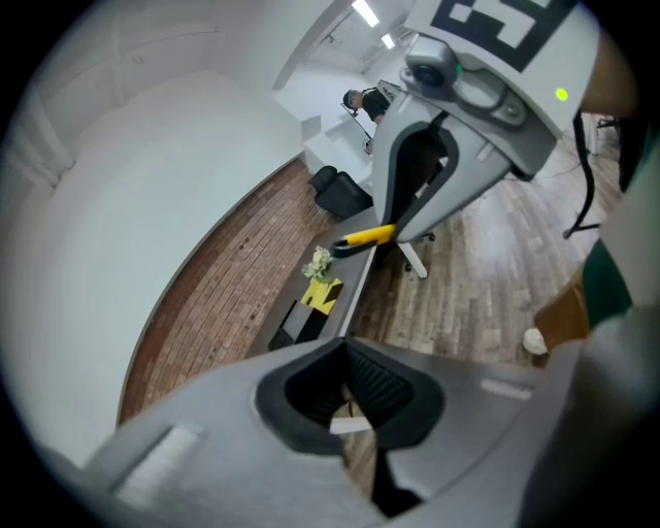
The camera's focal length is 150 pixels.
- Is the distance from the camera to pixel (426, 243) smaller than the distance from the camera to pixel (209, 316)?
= no
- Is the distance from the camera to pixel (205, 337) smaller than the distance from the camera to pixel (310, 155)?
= yes
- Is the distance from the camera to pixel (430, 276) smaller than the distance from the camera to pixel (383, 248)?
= yes
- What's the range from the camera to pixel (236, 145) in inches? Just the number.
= 38
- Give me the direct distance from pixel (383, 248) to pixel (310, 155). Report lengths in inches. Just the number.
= 50
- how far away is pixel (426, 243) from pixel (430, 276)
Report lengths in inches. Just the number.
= 16
